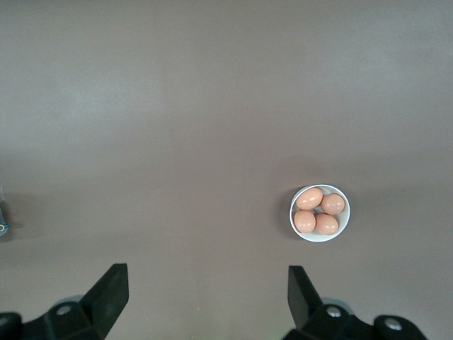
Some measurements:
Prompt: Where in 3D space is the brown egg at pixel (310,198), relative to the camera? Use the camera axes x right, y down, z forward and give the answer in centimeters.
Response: 16.1, 5.4, 53.5

